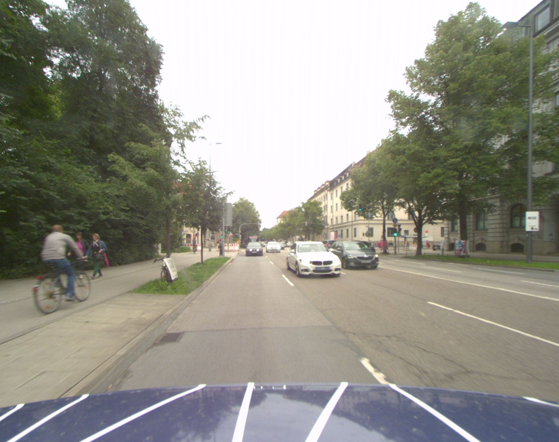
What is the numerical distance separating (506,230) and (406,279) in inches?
981

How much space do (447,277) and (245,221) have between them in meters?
57.3

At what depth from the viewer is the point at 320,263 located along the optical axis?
40.1 feet

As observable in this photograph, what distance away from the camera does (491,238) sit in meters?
31.8

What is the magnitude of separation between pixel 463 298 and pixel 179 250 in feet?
96.5

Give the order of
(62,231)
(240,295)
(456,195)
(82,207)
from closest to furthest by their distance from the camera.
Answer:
(240,295) < (62,231) < (82,207) < (456,195)

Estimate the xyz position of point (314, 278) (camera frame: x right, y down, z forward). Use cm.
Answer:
(152, 273, 1297)

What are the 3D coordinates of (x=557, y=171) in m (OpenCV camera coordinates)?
(23.91, -4.09, 27.27)

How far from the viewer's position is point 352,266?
14.9m

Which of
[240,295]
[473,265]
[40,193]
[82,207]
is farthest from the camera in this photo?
[473,265]

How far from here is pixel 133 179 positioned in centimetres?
752

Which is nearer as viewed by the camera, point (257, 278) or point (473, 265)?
point (257, 278)

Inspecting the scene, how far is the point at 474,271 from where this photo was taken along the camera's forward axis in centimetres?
1784

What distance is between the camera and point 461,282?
11.8 m

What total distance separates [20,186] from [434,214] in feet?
108

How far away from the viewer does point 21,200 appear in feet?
32.1

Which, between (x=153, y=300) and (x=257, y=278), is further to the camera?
(x=257, y=278)

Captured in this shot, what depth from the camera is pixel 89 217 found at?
11.3 metres

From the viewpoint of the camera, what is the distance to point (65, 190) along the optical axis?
408 inches

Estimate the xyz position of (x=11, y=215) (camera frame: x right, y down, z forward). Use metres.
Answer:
(-9.59, -0.22, 8.91)

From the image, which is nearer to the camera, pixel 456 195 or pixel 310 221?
pixel 456 195

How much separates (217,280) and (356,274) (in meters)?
7.08

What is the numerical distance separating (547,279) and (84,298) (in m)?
18.9
